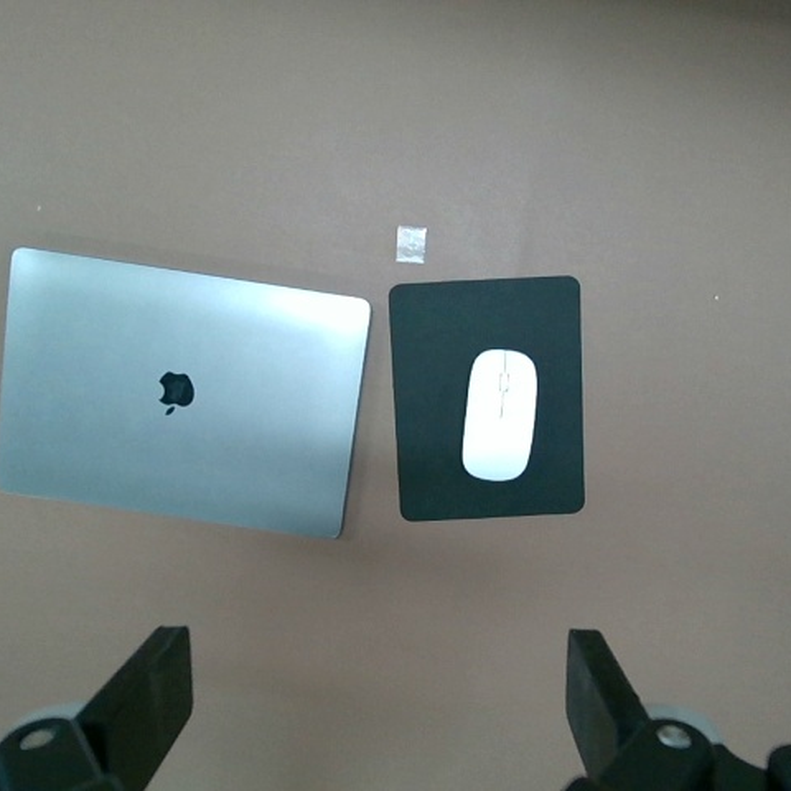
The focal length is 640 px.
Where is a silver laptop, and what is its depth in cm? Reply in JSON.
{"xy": [182, 394], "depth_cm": 54.3}
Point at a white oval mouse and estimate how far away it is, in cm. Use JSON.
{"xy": [501, 394], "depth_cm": 55.4}
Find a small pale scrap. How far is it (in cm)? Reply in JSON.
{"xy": [409, 238], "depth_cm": 53.9}
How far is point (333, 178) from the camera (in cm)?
53.3
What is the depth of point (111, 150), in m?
0.53
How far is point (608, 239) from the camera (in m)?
0.54
